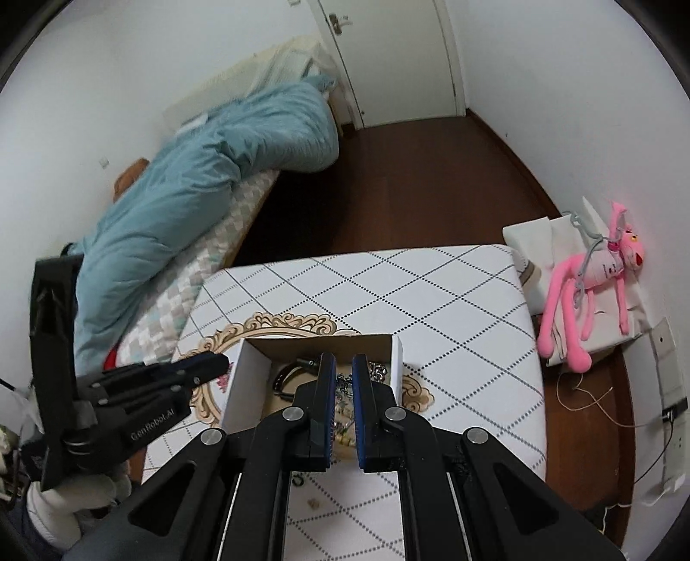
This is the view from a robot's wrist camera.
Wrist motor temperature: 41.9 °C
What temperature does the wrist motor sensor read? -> 41.9 °C
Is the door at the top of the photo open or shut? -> Shut
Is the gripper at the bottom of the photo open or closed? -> Slightly open
Please tell me the depth of the surface at [204, 166] as seen from the camera. Roughly is fine. Spell it out. -> Fifty-four centimetres.
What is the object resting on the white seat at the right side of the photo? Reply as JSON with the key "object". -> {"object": "pink stuffed toy"}
